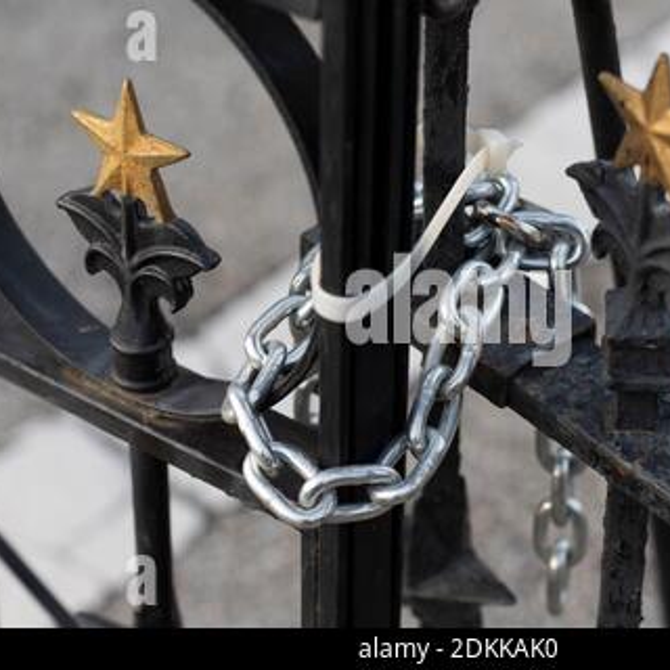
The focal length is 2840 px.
Given the silver metal chain at pixel (436, 382) and the vertical metal bar at pixel (153, 537), return the one closer to the camera.
silver metal chain
Edge to edge, how wide is the vertical metal bar at pixel (153, 537)? [m]
0.02
What is the depth value of the white zip tie at pixel (407, 266)? [m]
1.50
